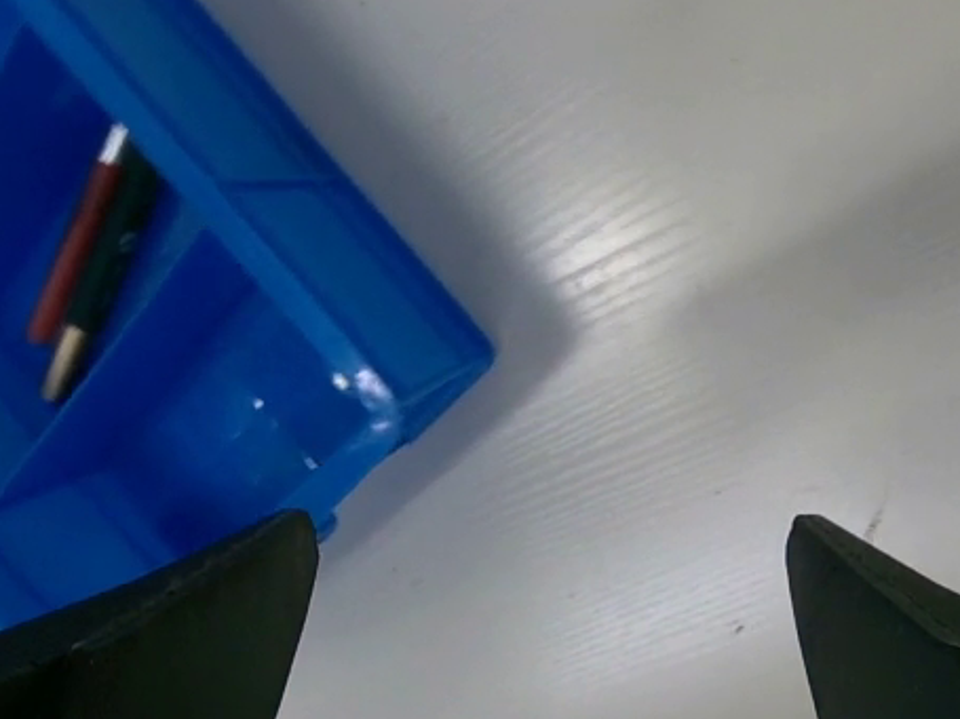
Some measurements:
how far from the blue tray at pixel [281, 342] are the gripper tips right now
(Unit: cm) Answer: Approx. 21.0 cm
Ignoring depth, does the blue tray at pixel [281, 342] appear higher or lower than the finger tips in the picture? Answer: Higher
